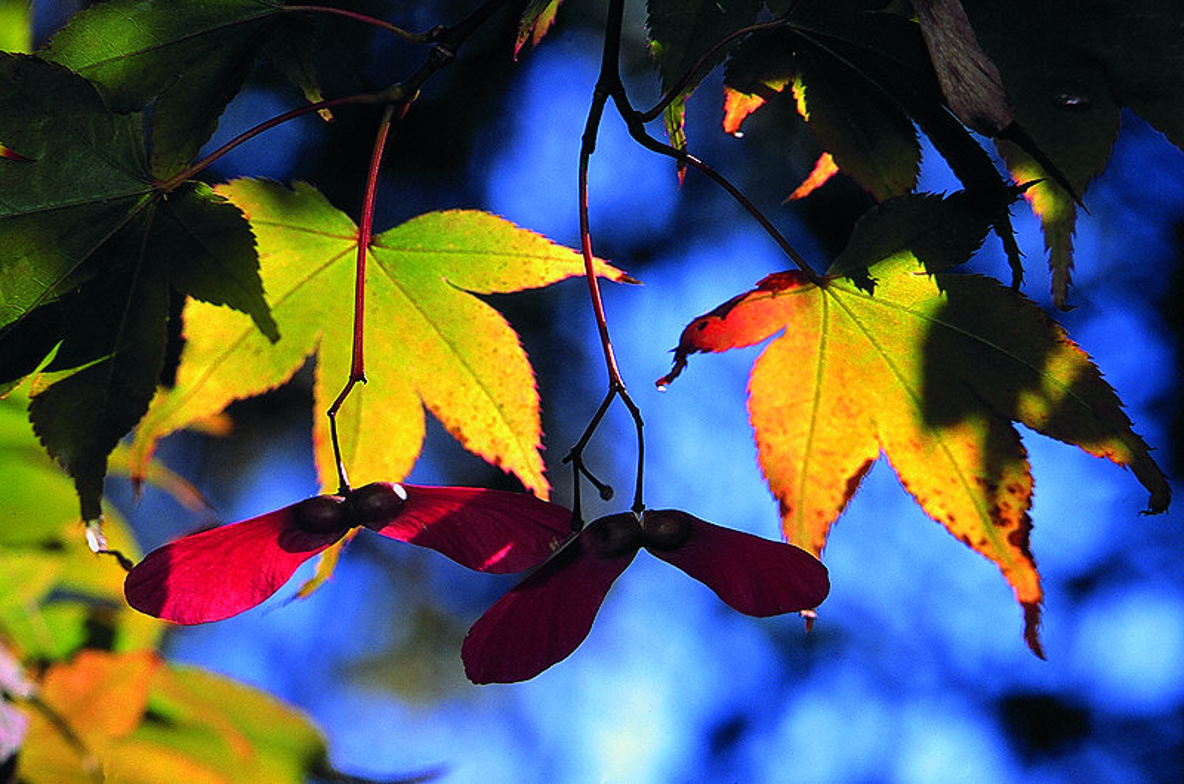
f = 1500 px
Prompt: What depth would a depth sensor at the camera report for the thin twig at x=361, y=286? Measure in mm. A rough figure will do.
Response: 151 millimeters, roughly.

Prompt: What depth would a depth sensor at the camera report for pixel x=865, y=102? Measure in mm. A rough figure will do.
Response: I'd estimate 155 millimeters.

Prompt: Find the distance between pixel x=227, y=258 and the camera. Measure in mm. A rough figure will do.
Response: I'd estimate 152 millimeters.

Prompt: what is distance of pixel x=865, y=24 to the camera
Measure in mm. A rough figure will do.
Response: I'd say 145 millimeters.

Prompt: Distance of pixel x=1069, y=49 from the lens? Measure in mm. A rough figure will do.
Response: I'd estimate 154 millimeters.

